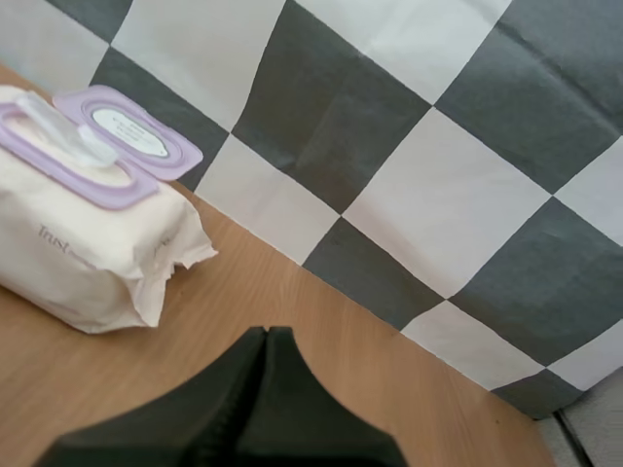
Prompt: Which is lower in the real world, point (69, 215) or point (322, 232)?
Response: point (322, 232)

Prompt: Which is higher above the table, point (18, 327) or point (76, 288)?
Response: point (76, 288)

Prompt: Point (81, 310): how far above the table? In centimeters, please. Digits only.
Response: 1.9

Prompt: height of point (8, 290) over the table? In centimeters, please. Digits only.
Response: 0.0

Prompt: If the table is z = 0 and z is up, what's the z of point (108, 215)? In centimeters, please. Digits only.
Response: 7.5

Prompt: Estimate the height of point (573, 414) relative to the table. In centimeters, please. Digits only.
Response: 5.1

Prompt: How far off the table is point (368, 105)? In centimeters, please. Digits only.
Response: 19.3

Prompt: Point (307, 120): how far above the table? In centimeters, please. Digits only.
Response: 14.4

